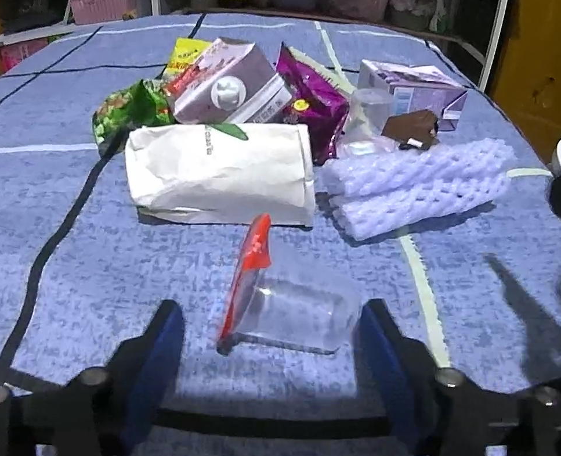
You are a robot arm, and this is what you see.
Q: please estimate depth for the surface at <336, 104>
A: About 18.4cm.
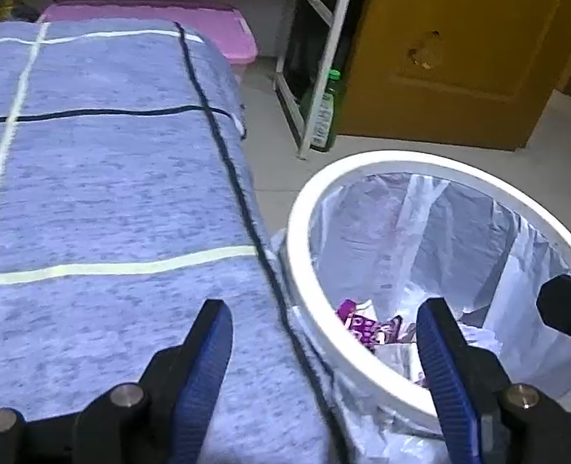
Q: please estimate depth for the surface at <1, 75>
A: About 33.2cm.
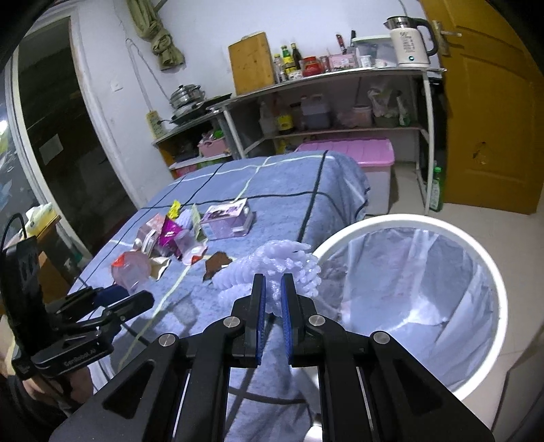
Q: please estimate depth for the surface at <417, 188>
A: About 104.3cm.
